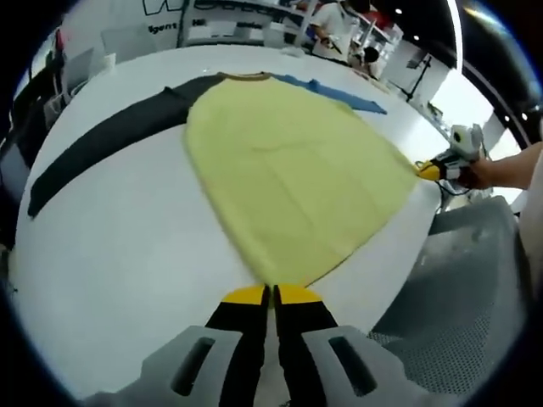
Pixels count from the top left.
Point (251, 267) or point (354, 119), which one's closer?
=> It's point (251, 267).
Find the depth of point (353, 128). Report lengths in centimeters.
=> Close to 30.9 cm.
Does point (150, 333) fall at a range of less than 3.6 cm from the camera? Answer yes or no.
=> No
